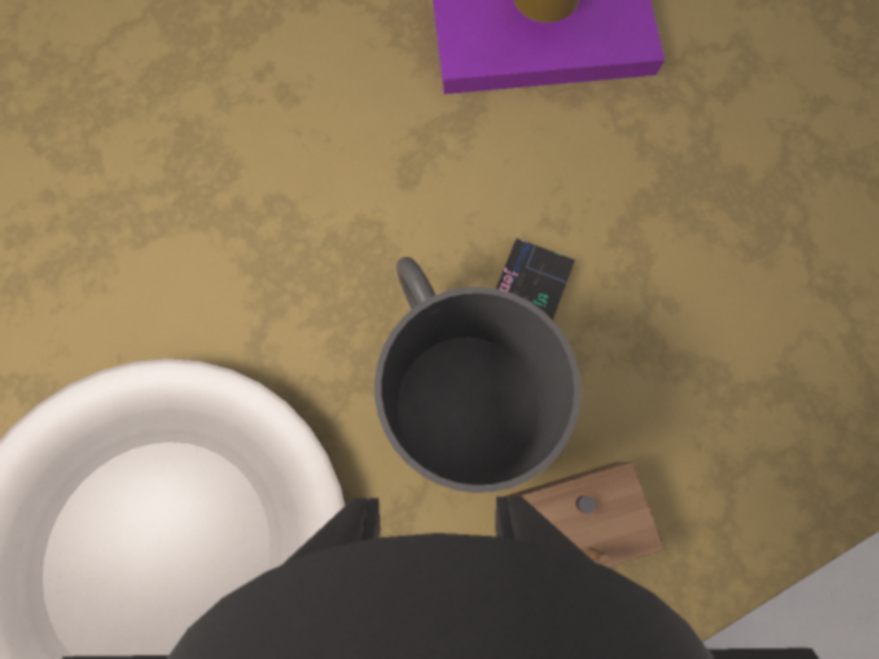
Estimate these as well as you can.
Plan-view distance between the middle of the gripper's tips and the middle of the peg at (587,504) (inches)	3.0 inches
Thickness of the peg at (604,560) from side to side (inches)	0.2 inches
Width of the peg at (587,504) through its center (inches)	0.3 inches
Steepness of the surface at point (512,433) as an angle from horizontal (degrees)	0°
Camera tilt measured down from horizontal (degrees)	76°
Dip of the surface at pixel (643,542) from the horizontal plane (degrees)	0°
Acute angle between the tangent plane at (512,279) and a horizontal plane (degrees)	0°
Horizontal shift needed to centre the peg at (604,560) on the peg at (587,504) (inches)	0.9 inches
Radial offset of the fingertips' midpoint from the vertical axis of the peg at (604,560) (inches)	3.4 inches
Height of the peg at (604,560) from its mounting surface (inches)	0.9 inches
